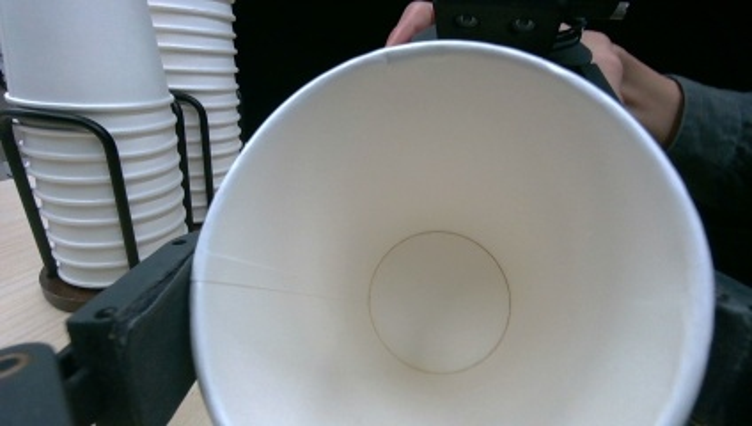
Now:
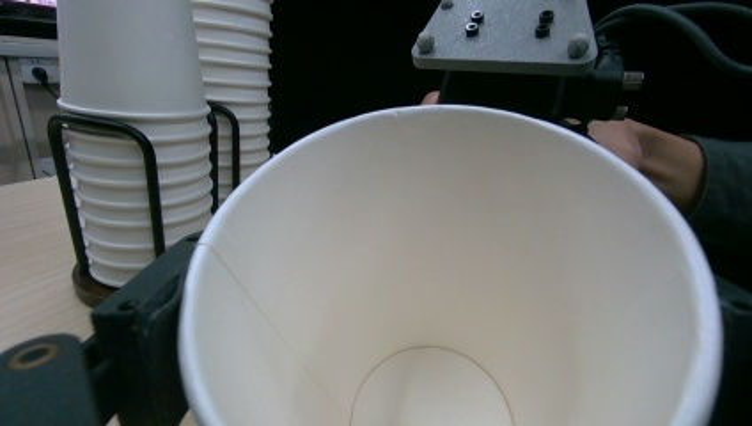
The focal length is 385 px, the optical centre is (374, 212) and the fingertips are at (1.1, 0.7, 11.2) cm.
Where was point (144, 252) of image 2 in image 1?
[114, 250]
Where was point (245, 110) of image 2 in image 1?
[212, 98]
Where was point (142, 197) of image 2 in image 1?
[107, 193]
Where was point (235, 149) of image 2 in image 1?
[204, 139]
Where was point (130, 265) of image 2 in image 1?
[100, 264]
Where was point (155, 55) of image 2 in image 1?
[108, 42]
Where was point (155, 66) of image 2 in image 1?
[109, 54]
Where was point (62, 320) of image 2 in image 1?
[33, 325]
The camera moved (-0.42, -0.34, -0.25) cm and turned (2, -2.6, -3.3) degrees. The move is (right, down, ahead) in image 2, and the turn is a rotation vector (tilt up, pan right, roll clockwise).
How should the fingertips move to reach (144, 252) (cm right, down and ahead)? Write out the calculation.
Same point in image 1: (114, 250)
Lens distortion: small
Corrected for the turn = (114, 250) rotated by (-2, 2.6, 3.3) degrees = (136, 248)
Parallax in x = 136 - 144 = -8 px, too small to triangulate
Depth ≈ 25.6 cm
Right of the camera = (x - centre x) · depth / focal length = (144 - 374) · 25.6 / 385 = -15.3 cm
Down from the camera = (y - centre y) · depth / focal length = (252 - 212) · 25.6 / 385 = 2.7 cm
From the fingertips = (right, down, depth) - fingertips = (-15.3, 2.7, 25.6) - (1.1, 0.7, 11.2) = (-16.4, 2.0, 14.4) cm
Between the fingers? no
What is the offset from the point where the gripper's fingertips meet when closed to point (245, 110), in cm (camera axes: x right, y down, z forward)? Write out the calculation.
Same point in image 1: (212, 98)
Lens distortion: small
Corrected for the turn = (212, 98) rotated by (-2, 2.6, 3.3) degrees = (240, 106)
Parallax in x = 240 - 245 = -5 px, too small to triangulate
Depth ≈ 33.0 cm
Right of the camera = (x - centre x) · depth / focal length = (245 - 374) · 33.0 / 385 = -11.1 cm
Down from the camera = (y - centre y) · depth / focal length = (110 - 212) · 33.0 / 385 = -8.7 cm
From the fingertips = (right, down, depth) - fingertips = (-11.1, -8.7, 33.0) - (1.1, 0.7, 11.2) = (-12.2, -9.4, 21.8) cm
Between the fingers? no
